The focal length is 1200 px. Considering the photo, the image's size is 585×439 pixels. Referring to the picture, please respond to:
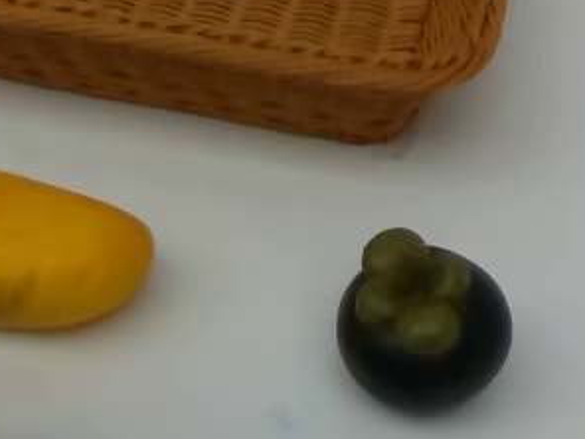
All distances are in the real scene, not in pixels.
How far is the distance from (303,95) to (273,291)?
0.095 meters

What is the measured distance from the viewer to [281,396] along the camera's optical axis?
1.531ft

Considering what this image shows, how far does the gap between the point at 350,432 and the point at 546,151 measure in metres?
0.194

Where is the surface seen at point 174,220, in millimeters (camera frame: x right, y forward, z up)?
(-52, 531, 0)

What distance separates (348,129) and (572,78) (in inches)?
5.21

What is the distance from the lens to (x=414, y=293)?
43.3cm

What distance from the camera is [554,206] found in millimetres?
556

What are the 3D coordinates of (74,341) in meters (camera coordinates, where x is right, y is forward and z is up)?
(-0.087, 0.477, -0.049)

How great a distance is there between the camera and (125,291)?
46.8cm

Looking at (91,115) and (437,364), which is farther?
(91,115)

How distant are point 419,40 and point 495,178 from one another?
0.094 meters

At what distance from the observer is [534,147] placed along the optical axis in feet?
1.916

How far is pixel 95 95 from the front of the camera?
58.4cm

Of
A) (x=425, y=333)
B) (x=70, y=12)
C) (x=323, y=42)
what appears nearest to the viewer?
(x=425, y=333)

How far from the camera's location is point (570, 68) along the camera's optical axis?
24.78 inches

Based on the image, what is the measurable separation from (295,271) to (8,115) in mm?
166

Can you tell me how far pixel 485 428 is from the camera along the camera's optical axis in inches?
18.31

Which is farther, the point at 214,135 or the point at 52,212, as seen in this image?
the point at 214,135

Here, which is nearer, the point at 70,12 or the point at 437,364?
the point at 437,364

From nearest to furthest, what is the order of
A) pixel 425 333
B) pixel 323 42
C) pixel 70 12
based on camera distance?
pixel 425 333 < pixel 70 12 < pixel 323 42

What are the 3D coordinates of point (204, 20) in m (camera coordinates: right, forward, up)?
(-0.046, 0.627, 0.104)

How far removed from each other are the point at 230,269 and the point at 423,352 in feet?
0.382

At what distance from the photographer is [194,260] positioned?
1.687ft
